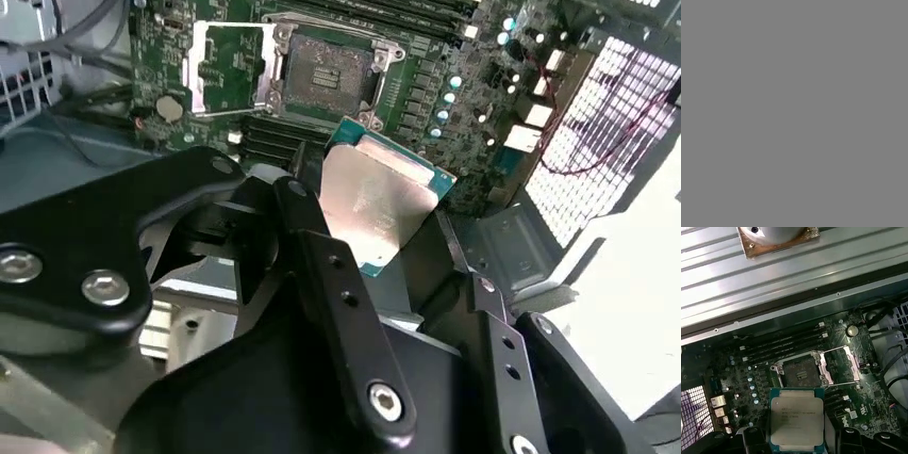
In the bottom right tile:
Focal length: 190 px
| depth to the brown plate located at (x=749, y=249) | 14.8 inches |
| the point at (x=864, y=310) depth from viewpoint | 14.8 inches |
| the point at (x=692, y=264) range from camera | 15.0 inches |
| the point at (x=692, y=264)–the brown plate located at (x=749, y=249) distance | 4.9 inches |
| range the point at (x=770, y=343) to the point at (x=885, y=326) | 8.9 inches |
